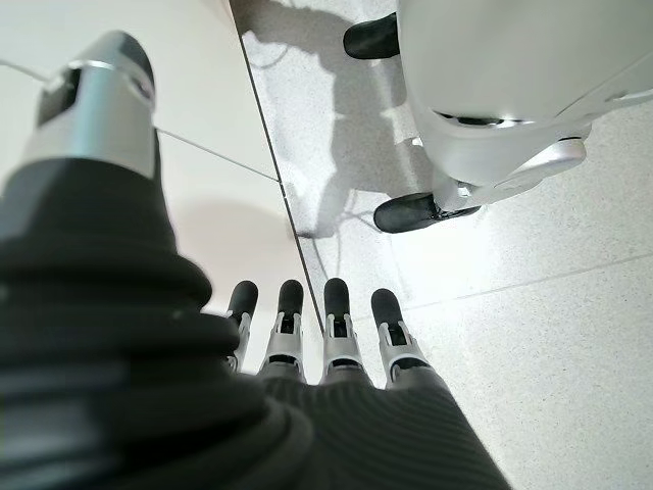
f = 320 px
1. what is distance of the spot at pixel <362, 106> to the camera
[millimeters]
618
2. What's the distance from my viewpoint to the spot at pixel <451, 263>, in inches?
22.8
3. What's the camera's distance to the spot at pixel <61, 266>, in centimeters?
5.0
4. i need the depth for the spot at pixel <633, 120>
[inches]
21.3
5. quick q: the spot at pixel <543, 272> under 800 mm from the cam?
Yes.
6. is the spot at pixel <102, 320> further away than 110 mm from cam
No.
